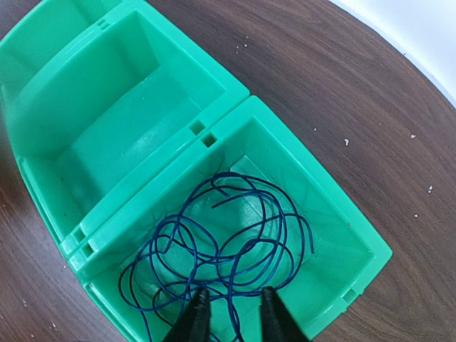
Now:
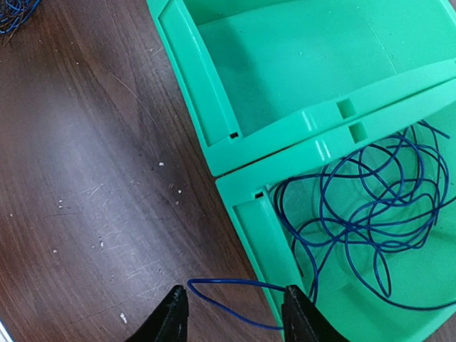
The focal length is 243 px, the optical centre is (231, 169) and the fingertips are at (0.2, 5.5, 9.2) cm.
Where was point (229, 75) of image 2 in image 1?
[80, 193]
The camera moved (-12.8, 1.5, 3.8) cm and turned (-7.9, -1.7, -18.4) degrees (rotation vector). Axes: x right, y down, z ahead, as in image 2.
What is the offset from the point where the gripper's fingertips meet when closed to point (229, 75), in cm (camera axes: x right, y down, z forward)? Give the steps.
In image 1: (80, 193)
Lens distortion: too large to triangulate
Depth by eye ≈ 15.7 cm
Right of the camera ≈ -0.2 cm
Down from the camera ≈ -6.4 cm
From the fingertips = (right, down, depth) − fingertips = (-0.2, -6.4, 15.7) − (0.2, 5.5, 9.2) = (-0.4, -11.9, 6.5) cm
Between the fingers? no
